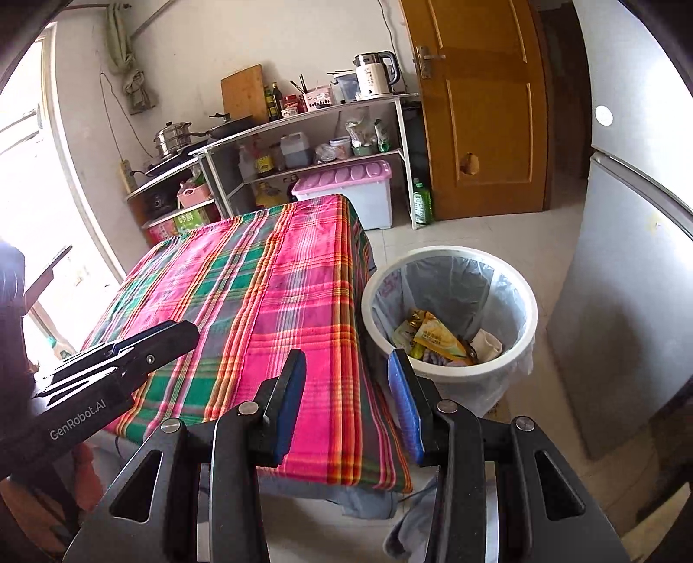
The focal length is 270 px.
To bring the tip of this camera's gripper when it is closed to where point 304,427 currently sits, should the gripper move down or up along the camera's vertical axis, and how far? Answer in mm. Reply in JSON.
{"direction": "down", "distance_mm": 75}

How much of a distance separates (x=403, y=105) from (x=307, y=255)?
1.416m

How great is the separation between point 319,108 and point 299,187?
1.479 feet

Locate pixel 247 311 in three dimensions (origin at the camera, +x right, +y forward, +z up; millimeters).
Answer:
(-124, 326, -25)

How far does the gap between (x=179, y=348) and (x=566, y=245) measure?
1600mm

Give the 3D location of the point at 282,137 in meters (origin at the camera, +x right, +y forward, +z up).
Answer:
(-0.388, 1.420, 0.953)

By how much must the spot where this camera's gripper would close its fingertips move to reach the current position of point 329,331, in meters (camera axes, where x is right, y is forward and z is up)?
(-0.017, 0.146, -0.005)

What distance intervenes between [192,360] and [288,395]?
25.6 centimetres

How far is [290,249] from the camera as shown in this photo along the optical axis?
0.428 m

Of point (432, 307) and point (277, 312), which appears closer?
point (277, 312)

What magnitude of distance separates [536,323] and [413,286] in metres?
0.219

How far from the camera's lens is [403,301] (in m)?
0.444

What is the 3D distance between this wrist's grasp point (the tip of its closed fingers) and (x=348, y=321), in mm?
156

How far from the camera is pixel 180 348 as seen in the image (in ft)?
0.426

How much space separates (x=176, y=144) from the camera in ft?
3.923

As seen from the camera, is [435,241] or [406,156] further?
[435,241]

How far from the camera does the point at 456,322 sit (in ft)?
1.567

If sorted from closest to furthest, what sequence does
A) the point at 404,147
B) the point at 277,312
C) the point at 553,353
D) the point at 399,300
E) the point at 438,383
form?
the point at 438,383
the point at 277,312
the point at 399,300
the point at 553,353
the point at 404,147

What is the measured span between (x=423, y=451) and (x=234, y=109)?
6.064 ft

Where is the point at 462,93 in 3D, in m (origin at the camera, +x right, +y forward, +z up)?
(0.573, 0.942, 0.967)

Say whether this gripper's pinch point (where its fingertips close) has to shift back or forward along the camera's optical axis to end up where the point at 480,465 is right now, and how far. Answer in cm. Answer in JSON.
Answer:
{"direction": "back", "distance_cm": 7.9}

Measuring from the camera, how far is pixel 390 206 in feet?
4.444

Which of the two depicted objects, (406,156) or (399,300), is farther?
(406,156)

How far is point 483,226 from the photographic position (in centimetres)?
130.5

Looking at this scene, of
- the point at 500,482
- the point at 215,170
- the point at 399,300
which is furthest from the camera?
the point at 215,170

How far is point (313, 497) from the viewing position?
166 mm

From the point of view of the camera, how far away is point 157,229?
1449mm
